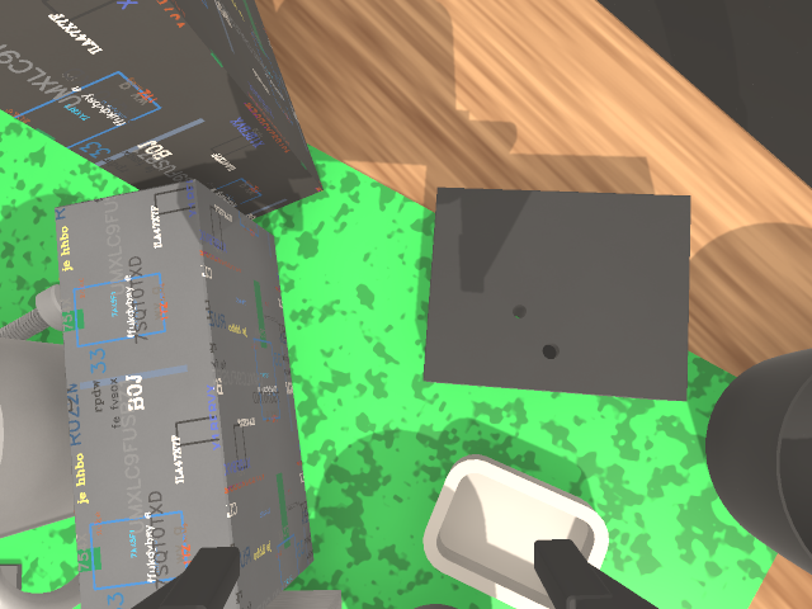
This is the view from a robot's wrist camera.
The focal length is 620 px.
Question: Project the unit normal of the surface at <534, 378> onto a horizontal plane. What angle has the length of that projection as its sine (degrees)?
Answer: 0 deg

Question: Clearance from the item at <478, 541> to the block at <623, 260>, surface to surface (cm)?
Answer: 3 cm

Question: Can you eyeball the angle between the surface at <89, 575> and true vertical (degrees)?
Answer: 90 deg

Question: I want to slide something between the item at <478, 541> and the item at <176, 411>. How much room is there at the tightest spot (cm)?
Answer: 6 cm

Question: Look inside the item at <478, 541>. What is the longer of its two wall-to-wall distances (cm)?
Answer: 6 cm

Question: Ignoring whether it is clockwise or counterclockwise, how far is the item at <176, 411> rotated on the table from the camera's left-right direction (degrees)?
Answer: 81 deg

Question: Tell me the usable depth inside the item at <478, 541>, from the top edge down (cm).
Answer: 2 cm

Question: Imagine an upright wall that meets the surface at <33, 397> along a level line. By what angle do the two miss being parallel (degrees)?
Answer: 0 deg

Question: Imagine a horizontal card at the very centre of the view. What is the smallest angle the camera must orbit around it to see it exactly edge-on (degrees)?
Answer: 79 deg

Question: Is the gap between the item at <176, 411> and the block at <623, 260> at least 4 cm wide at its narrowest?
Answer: Yes

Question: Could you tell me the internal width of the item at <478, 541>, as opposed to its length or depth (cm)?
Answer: 4 cm

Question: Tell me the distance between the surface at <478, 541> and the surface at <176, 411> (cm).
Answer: 15 cm

